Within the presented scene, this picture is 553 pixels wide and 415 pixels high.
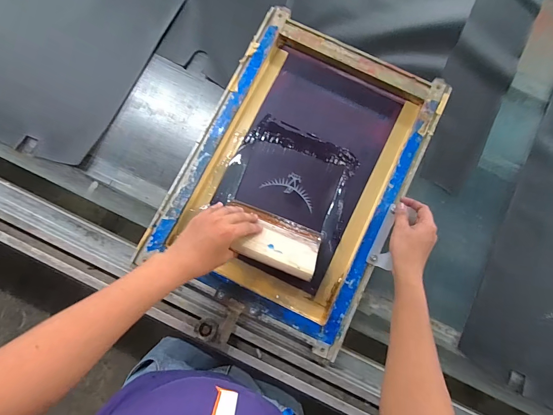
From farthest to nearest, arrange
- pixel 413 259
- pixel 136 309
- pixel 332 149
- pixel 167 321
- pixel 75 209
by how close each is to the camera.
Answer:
pixel 75 209 → pixel 332 149 → pixel 167 321 → pixel 413 259 → pixel 136 309

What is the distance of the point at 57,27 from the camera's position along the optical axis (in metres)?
0.642

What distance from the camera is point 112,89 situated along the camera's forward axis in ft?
2.061

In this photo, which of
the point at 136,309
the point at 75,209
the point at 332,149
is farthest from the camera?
the point at 75,209

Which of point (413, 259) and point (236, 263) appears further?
point (236, 263)

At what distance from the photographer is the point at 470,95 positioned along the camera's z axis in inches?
23.14

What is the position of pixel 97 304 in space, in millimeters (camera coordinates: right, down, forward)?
(-207, 112, 374)

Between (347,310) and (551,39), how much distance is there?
2.256 feet

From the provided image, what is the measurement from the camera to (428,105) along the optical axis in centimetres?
59.2

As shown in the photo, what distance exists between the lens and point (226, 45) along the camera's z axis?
0.645 metres

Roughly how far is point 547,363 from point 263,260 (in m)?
0.558

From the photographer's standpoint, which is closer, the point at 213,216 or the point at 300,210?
the point at 213,216

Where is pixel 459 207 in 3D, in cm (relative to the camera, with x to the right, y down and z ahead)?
(35.4, 0.0, 59.7)

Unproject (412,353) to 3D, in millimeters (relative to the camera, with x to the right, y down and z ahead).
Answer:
(174, 187, 401)

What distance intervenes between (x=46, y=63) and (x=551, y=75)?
101.2cm

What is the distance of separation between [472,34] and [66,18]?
2.680 ft

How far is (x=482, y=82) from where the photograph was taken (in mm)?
583

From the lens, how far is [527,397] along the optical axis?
55.0cm

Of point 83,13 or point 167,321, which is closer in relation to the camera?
point 167,321

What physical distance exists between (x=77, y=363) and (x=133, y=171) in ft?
1.202

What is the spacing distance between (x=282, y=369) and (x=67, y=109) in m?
0.645

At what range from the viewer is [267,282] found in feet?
1.877

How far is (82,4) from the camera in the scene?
25.25 inches
